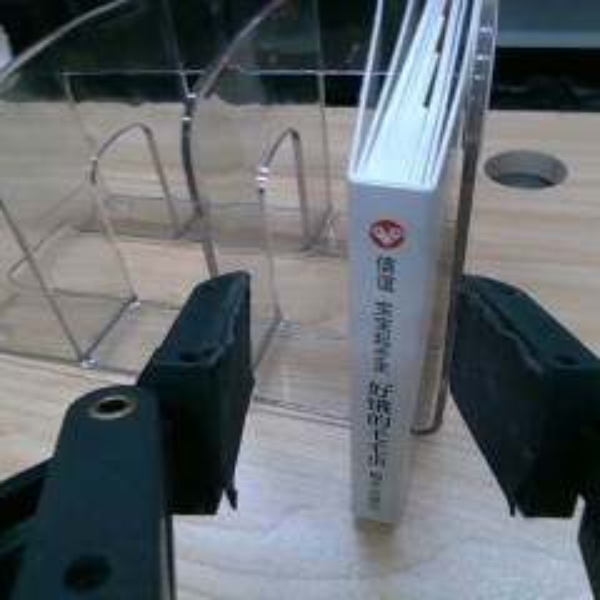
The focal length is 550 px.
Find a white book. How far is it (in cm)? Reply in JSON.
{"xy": [403, 136], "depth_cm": 11.0}
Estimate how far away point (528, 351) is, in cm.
7.7
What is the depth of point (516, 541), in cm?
17.7
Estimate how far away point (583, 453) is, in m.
0.073
